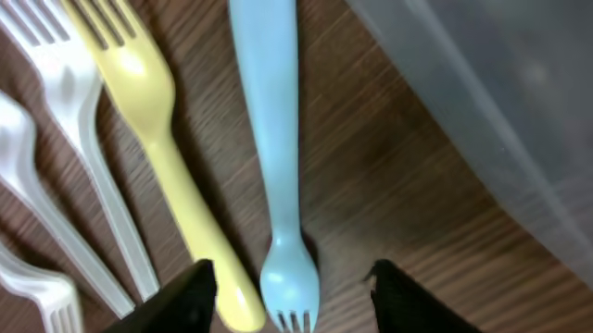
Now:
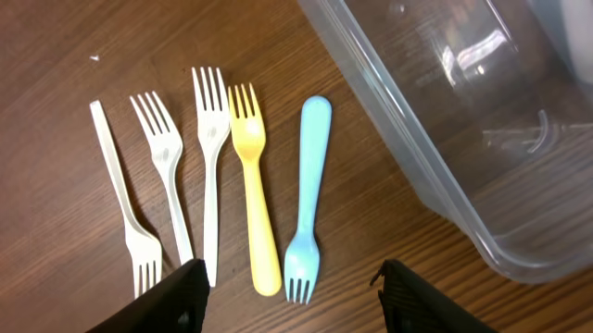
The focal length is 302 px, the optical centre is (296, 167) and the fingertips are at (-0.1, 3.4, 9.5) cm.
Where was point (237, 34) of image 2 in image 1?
out of view
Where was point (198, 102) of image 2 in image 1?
[16, 34]
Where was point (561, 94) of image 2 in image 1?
out of view
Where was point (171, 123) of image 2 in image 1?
out of view
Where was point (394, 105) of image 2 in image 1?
out of view
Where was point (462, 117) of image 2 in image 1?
out of view
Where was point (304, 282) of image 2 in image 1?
[300, 315]
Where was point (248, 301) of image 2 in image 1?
out of view
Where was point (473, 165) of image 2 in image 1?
out of view
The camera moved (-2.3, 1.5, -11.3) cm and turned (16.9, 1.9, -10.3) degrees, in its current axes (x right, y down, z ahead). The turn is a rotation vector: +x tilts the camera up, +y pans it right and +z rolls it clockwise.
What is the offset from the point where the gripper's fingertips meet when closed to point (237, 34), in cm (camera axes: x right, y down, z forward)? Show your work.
Match in image 1: out of view, so can't triangulate
Depth: about 23.1 cm
Right of the camera = (x - centre x) * depth / focal length = (237 - 296) * 23.1 / 302 = -4.5 cm
Down from the camera = (y - centre y) * depth / focal length = (34 - 167) * 23.1 / 302 = -10.2 cm
Offset = (right, down, depth) - fingertips = (-4.5, -10.2, 23.1) - (-0.1, 3.4, 9.5) = (-4.4, -13.6, 13.6) cm
Between the fingers? no
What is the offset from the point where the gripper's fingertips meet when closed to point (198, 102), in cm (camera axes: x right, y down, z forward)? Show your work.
Match in image 1: (16, 34)
Lens distortion: small
With the camera's turn undone = (16, 34) rotated by (-16.9, -1.9, 10.3) degrees = (46, 84)
Disparity in x = 46 - 198 = -152 px
Pixels from centre = 46 - 296 = -250 px
Depth = (focal length * move right - pixels from centre * move ahead) / disparity = (302 * (-2.3) - (-250) * (-11.3)) / (-152) = (-694.6 - 2825) / (-152) = -3519.6 / (-152) = 23.2 cm
Right of the camera = (x - centre x) * depth / focal length = (198 - 296) * 23.2 / 302 = -7.5 cm
Down from the camera = (y - centre y) * depth / focal length = (102 - 167) * 23.2 / 302 = -5.0 cm
Offset = (right, down, depth) - fingertips = (-7.5, -5.0, 23.2) - (-0.1, 3.4, 9.5) = (-7.4, -8.4, 13.7) cm
Between the fingers? no
